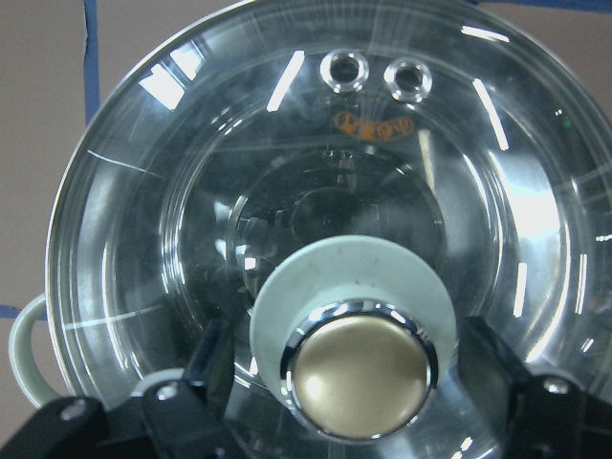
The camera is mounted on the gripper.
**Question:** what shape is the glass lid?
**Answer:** round, like a circle

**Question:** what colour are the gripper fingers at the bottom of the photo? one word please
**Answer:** black

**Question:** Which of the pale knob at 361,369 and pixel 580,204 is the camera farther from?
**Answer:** Pixel 580,204 lies farther out.

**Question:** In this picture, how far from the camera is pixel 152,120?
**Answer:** 7.0 inches or so.

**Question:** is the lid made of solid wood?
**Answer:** no, it's clear glass

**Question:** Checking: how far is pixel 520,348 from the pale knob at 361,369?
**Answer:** It comes to 4.5 inches.

